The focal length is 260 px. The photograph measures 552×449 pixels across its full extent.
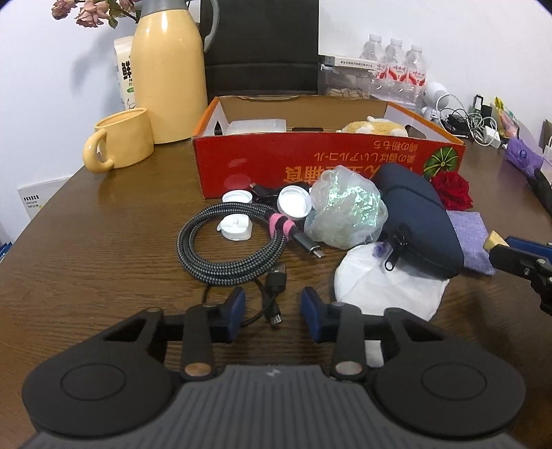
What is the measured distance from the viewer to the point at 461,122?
547mm

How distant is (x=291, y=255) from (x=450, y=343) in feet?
0.490

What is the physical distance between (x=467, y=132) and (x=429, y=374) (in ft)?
2.537

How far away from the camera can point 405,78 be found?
516mm

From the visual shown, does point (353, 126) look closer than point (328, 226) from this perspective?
No

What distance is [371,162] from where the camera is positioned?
254 millimetres

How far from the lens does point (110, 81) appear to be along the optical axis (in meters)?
0.531

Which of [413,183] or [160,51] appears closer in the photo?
[413,183]

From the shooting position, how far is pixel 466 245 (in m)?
0.195

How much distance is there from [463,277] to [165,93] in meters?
0.474

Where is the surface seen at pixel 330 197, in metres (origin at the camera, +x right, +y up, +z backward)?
(0.039, 0.023, -0.175)

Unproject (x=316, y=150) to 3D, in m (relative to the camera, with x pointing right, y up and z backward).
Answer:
(0.041, 0.078, -0.240)

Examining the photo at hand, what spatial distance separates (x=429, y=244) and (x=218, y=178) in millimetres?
199

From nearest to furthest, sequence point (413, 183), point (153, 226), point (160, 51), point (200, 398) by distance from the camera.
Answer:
point (200, 398), point (413, 183), point (153, 226), point (160, 51)

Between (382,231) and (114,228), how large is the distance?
0.253 m

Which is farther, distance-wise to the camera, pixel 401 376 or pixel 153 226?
pixel 153 226

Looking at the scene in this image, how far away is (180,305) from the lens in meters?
0.165

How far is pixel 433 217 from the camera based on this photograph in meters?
0.174

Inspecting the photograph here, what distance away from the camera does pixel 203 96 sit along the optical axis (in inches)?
16.35

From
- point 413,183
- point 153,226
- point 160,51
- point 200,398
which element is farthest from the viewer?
point 160,51

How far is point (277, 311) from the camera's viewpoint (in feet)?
0.510

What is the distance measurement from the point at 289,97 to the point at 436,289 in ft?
1.243

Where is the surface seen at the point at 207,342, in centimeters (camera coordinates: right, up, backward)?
(-2.0, -3.4, -7.2)
